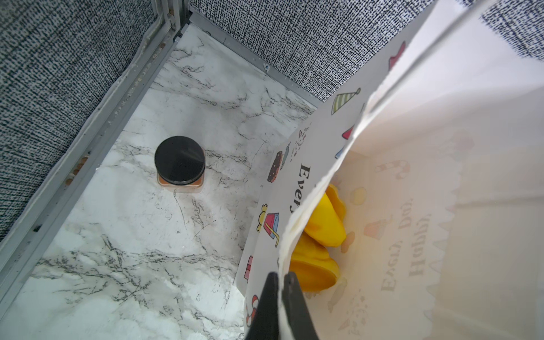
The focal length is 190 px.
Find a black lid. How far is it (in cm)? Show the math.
Location: (180, 158)
Edge pixels: (179, 136), (179, 184)
Size in pixels = 184 − 136 = 48 px
Physical size ≈ 4.3 cm
Distance = focal length × physical size ÷ size in pixels = 190 × 4.3 ÷ 48 = 17.0 cm
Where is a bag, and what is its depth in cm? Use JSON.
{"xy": [473, 85], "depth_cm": 11.4}
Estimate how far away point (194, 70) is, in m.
0.30
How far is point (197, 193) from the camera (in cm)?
27.1
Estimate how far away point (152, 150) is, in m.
0.26
